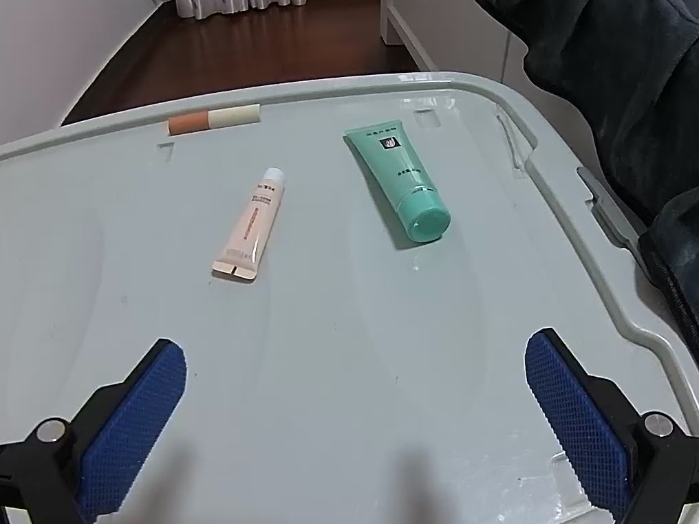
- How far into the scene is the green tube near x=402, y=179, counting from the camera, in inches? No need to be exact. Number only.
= 10
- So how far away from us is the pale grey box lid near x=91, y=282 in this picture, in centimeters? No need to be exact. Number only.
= 24
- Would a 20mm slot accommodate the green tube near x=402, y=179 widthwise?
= no
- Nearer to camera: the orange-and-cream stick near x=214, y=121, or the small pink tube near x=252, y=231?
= small pink tube
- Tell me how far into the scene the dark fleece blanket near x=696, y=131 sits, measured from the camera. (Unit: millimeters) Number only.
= 205
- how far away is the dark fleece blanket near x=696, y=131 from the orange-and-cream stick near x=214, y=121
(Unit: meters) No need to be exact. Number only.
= 0.37
